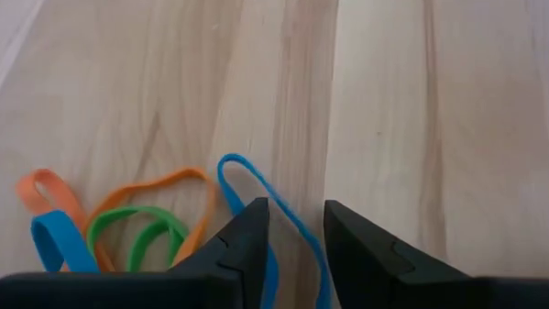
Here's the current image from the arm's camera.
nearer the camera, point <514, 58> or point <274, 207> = Point <274, 207>.
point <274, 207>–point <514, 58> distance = 13 cm.
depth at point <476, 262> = 10 cm.
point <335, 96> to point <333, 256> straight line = 6 cm.
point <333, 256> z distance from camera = 9 cm.
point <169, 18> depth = 13 cm.
